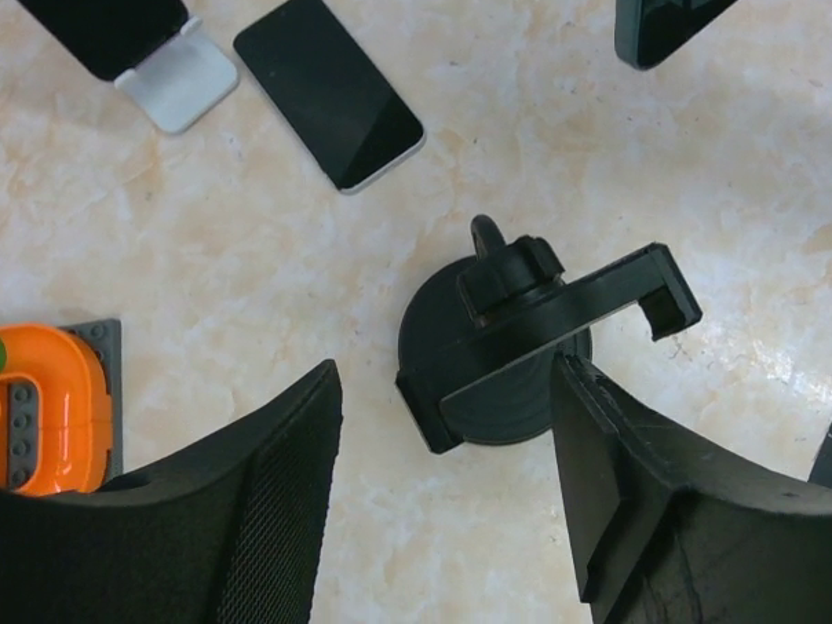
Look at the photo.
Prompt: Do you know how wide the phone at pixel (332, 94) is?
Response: around 7.0 centimeters

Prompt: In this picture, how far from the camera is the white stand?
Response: around 40.7 centimeters

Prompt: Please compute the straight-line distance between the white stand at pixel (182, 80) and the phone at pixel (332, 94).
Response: around 10.7 centimeters

